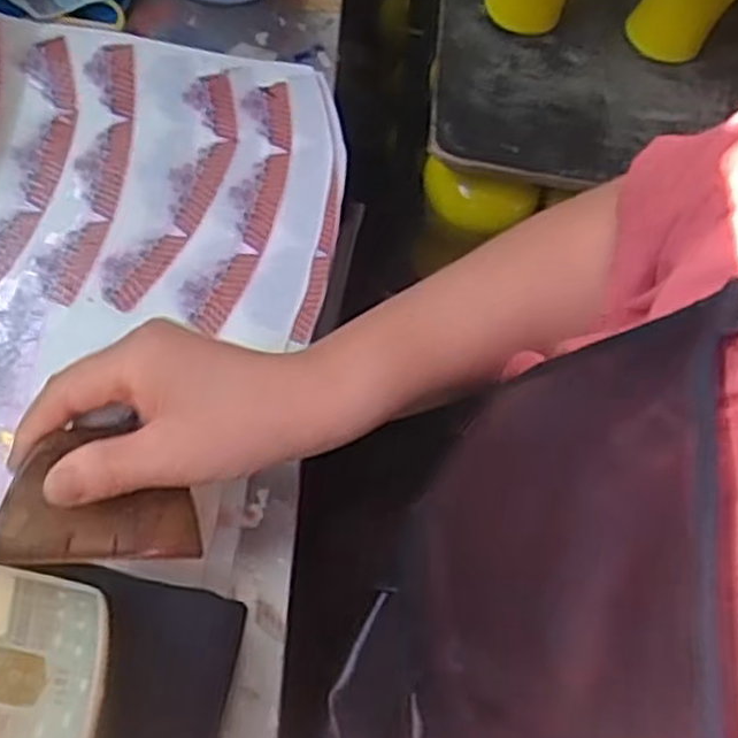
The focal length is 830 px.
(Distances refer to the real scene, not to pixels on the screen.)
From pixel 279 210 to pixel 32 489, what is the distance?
0.259 metres

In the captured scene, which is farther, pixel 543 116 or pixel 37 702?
pixel 543 116

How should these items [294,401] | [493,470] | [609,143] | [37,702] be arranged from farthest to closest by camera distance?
[609,143] > [294,401] > [493,470] > [37,702]

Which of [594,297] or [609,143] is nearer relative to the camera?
[594,297]

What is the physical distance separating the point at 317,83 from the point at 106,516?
0.365 metres

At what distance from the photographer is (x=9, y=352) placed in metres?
0.463

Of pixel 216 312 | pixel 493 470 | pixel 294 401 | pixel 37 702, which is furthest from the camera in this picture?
pixel 216 312

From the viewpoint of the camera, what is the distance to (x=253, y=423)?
358 mm

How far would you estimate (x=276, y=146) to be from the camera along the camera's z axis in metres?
0.559

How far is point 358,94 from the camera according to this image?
122.8 cm

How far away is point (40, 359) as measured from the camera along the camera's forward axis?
0.464 meters

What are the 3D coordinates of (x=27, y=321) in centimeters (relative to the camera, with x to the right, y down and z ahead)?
(-20.2, -2.8, 47.4)

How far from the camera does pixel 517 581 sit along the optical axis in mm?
297

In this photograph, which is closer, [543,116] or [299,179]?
[299,179]

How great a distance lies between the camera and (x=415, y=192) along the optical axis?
3.925 ft

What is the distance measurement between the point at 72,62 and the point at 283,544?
14.41 inches

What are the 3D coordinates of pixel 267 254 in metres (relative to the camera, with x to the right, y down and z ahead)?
(-0.065, -0.073, 0.523)

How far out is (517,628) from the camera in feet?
0.952

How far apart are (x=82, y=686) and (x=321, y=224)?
1.064ft

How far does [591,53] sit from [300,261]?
398 millimetres

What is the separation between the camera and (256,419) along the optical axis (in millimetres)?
359

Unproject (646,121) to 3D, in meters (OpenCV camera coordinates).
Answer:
(0.236, -0.213, 0.724)

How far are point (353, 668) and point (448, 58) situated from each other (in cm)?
51.4
